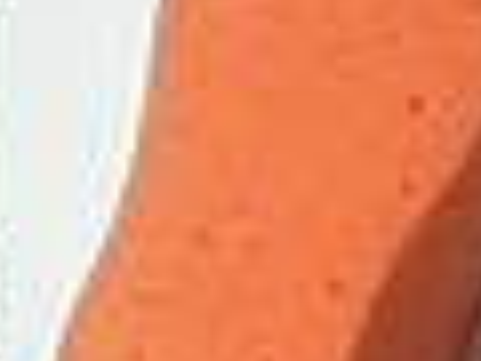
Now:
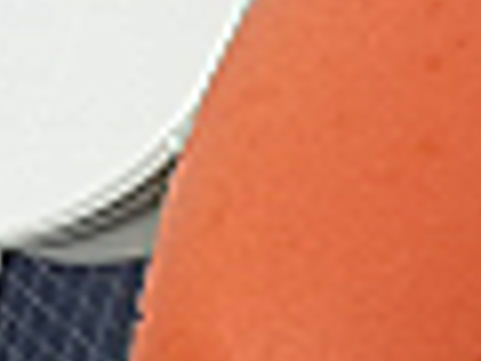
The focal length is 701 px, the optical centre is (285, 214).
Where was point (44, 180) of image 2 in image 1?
out of view
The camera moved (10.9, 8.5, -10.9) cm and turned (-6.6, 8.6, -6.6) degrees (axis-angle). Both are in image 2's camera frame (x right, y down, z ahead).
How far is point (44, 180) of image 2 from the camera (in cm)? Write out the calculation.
Same point in image 1: out of view, so can't triangulate
Depth ~ 33.7 cm
